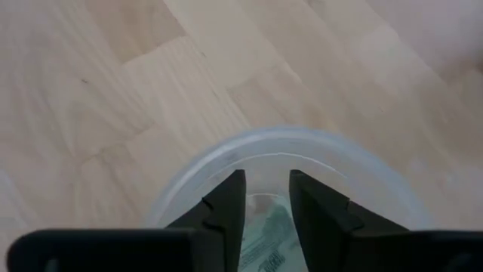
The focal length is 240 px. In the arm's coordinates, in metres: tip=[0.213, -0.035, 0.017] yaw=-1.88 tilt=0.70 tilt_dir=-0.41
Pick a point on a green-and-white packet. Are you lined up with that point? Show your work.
Green-and-white packet: pixel (266, 234)
Where the gripper would land if lowered vertically: (256, 188)
Offset right in the picture ≈ 0.005 m
Offset up in the picture ≈ -0.025 m
Picture right, in the arm's axes = (cos(yaw), sin(yaw)) = (cos(-1.88), sin(-1.88)) = (-0.304, -0.953)
Picture up, in the arm's axes = (-sin(yaw), cos(yaw)) = (0.953, -0.304)
Move = offset right × picture right + offset up × picture up = 0.005 × (-0.304, -0.953) + (-0.025) × (0.953, -0.304) = (-0.025, 0.003) m
New position = tip + move = (0.213, -0.035) + (-0.025, 0.003) = (0.188, -0.032) m
Length of the move = √((-0.025)² + 0.003²) = 0.025 m
Lined up (within 0.02 m)? 0.025 ≥ 0.02, so no
